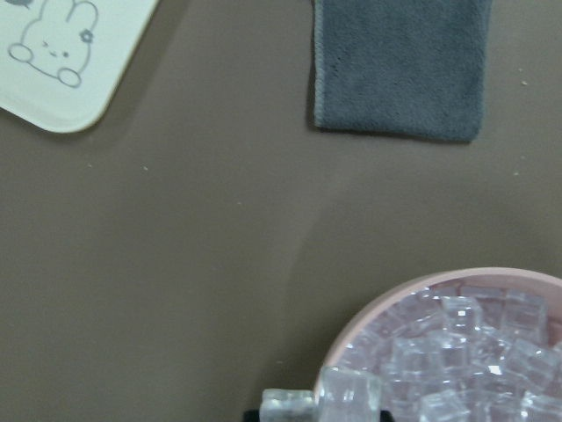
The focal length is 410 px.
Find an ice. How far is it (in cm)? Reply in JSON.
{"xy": [349, 393], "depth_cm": 13.6}
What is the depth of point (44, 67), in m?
0.30
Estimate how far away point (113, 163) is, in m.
0.31
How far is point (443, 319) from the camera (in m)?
0.25
